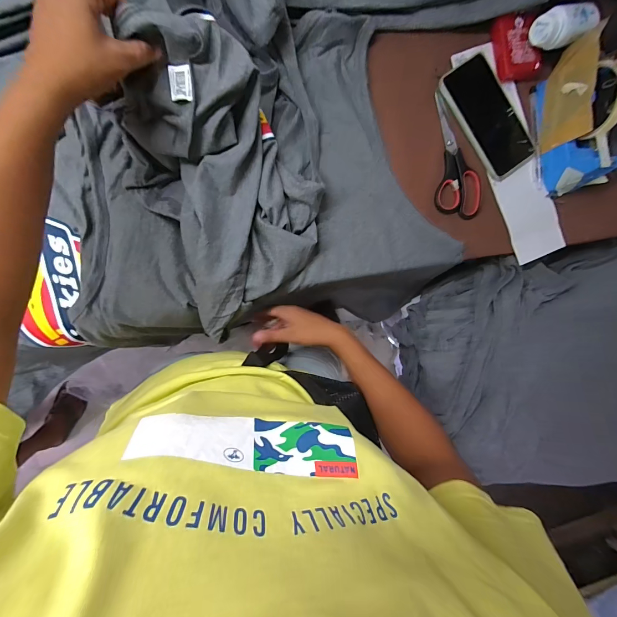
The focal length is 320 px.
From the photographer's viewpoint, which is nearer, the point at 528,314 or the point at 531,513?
the point at 531,513

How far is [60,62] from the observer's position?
25.0cm

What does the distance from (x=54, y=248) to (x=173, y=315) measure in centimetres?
16.5

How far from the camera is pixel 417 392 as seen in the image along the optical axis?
59.7 centimetres

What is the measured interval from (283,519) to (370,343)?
3.761 feet

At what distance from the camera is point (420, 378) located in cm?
59.4

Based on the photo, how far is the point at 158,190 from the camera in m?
0.408

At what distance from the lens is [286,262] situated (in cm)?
41.0

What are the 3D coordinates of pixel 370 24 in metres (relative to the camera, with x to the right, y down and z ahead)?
(0.083, -0.376, 0.418)

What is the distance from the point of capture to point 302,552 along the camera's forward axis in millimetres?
165

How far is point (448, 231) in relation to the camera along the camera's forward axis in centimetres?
47.6

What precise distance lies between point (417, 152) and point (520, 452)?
1.745 ft

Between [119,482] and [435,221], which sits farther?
[435,221]

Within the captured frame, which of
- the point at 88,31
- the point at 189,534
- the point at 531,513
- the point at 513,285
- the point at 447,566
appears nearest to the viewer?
the point at 189,534

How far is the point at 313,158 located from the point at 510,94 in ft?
1.030

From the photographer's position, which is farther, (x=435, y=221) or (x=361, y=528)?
(x=435, y=221)

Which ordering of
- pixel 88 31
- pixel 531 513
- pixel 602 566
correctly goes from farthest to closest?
pixel 602 566 > pixel 531 513 > pixel 88 31

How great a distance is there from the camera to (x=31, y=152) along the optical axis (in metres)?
0.248

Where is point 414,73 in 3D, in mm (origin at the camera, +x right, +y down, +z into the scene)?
(149, -330, 442)

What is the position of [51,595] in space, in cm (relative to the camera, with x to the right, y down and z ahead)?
(-9.3, 10.4, 11.7)

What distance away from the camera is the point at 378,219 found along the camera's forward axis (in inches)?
17.87

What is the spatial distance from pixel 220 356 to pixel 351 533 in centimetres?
28.9

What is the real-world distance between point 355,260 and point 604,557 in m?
1.931
